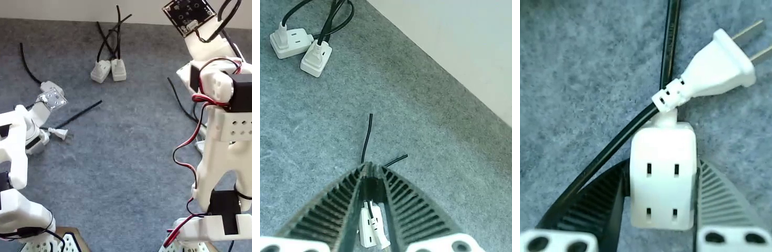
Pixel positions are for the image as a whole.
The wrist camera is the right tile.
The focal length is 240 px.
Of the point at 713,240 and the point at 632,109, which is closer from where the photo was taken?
the point at 713,240

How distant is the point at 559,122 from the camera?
128 millimetres

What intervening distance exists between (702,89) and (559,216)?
0.071 m

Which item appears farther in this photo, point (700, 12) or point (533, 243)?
point (700, 12)

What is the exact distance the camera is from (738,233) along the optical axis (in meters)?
0.075

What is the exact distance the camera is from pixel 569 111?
0.125 meters

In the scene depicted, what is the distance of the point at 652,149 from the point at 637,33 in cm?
5.1

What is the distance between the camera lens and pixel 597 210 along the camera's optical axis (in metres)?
0.090

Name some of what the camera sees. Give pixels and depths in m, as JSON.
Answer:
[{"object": "loose white two-prong plug", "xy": [717, 65], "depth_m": 0.091}, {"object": "white outlet socket", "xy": [662, 184], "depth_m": 0.103}]

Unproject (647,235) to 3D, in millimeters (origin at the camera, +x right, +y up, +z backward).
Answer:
(1, -66, -143)

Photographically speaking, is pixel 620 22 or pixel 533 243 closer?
pixel 533 243

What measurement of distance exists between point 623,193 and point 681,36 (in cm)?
7.5

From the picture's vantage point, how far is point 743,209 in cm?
8.6

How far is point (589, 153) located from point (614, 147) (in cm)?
2.8

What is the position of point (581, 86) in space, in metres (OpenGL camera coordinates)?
(-0.032, 0.019, -0.119)

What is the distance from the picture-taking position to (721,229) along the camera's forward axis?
0.077 m

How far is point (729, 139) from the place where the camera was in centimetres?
11.3

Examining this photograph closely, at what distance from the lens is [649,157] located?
0.102 m
